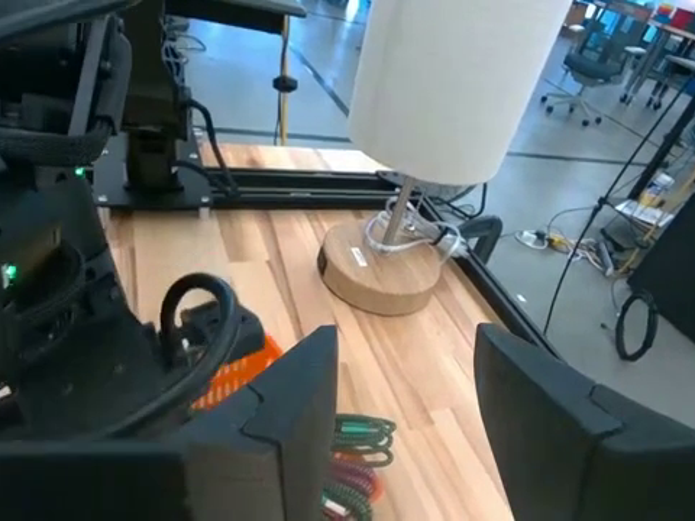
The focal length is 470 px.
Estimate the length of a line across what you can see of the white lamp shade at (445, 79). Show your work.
Actual size ≈ 14.6 cm
Endpoints: (360, 62), (529, 97)
Size in pixels = sqrt((529 - 360)^2 + (97 - 62)^2) = 173 px
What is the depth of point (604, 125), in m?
5.023
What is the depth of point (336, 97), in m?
3.561
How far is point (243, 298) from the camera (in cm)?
47.8
